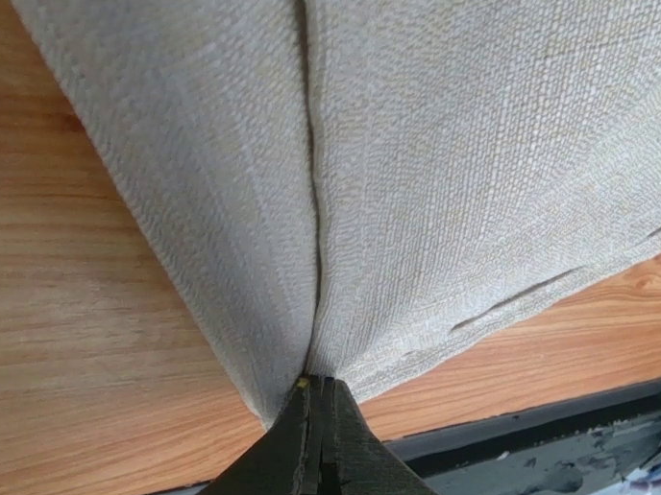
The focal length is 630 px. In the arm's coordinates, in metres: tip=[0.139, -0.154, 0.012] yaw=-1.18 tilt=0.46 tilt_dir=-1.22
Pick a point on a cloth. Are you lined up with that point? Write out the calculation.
Cloth: pixel (510, 135)
Where the gripper would land: (305, 362)
Gap right in the picture ≈ 0.043 m
Gap up in the picture ≈ 0.056 m
Picture right, in the arm's axes = (cos(yaw), sin(yaw)) = (cos(-1.18), sin(-1.18)) = (0.381, -0.925)
Picture up, in the arm's axes = (-sin(yaw), cos(yaw)) = (0.925, 0.381)
Move = gap right × picture right + gap up × picture up = 0.043 × (0.381, -0.925) + 0.056 × (0.925, 0.381) = (0.068, -0.018) m
Target = tip + move = (0.139, -0.154) + (0.068, -0.018) = (0.207, -0.172) m
Distance to move = √(0.068² + (-0.018)²) = 0.070 m
Lined up (within 0.02 m)? 0.070 ≥ 0.02, so no
